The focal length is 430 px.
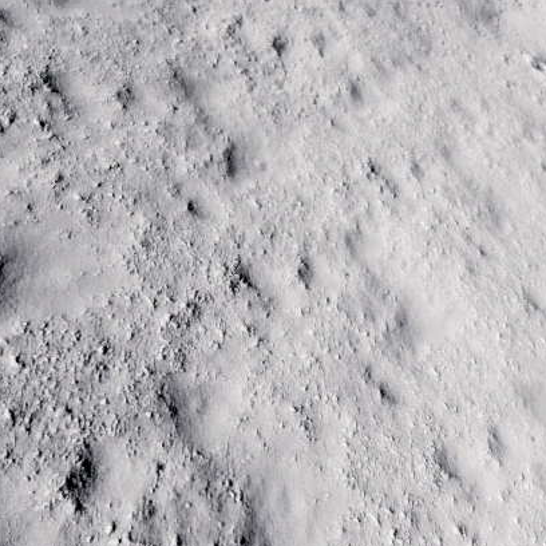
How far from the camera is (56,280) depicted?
18.2 feet

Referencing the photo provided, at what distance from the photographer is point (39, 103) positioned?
6754mm

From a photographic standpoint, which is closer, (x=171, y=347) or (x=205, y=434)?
(x=205, y=434)

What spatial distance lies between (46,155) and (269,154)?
11.7 ft

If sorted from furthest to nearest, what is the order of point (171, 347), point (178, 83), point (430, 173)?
point (430, 173), point (178, 83), point (171, 347)

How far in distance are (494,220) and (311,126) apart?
14.9ft

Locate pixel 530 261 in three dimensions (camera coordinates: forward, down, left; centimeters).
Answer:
(882, -24, -562)

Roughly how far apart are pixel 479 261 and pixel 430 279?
1.43 meters

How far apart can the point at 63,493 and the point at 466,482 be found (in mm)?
5319

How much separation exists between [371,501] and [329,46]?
10074 millimetres

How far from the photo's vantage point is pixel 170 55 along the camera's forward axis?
843 cm

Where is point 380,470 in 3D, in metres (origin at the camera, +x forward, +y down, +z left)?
(5.73, 2.78, -1.52)

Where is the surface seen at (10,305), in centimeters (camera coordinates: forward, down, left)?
(522, 39, 297)

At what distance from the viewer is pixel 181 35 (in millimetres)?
8853

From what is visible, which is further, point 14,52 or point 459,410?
point 14,52

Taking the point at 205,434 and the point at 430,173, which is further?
the point at 430,173

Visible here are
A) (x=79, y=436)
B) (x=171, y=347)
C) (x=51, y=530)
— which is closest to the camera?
(x=51, y=530)

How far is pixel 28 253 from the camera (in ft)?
18.4

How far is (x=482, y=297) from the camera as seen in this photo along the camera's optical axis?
795 centimetres

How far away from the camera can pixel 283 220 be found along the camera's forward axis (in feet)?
24.4

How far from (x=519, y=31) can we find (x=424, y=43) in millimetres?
5237

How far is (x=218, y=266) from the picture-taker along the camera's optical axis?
6.53 metres

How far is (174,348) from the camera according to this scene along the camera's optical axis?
5.68 m
